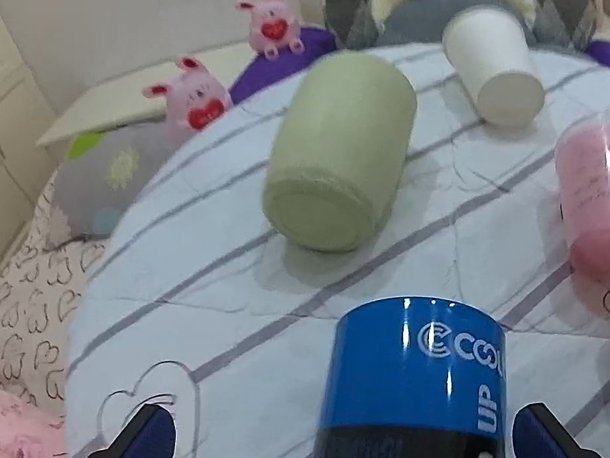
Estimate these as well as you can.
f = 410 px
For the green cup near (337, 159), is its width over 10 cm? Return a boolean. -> false
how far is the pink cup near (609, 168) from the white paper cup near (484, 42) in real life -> about 15.3 cm
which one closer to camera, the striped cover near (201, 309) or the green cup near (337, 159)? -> the green cup
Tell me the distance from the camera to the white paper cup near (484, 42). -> about 24.8 cm
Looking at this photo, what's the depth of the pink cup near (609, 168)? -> about 16.1 cm
